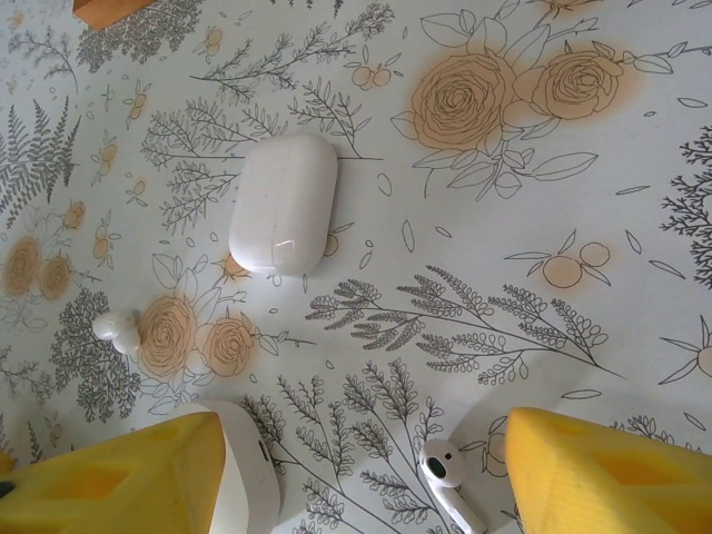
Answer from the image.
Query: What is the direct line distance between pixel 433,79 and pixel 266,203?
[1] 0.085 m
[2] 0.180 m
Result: 1
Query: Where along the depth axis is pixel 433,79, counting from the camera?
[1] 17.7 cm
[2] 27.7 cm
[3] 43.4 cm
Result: 1
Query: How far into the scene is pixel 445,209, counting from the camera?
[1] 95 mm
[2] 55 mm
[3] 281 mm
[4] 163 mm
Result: 4
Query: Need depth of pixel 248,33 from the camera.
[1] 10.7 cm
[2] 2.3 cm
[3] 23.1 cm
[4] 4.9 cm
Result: 3
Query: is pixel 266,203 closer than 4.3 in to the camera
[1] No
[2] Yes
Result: 1
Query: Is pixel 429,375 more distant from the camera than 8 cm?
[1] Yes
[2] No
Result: 1
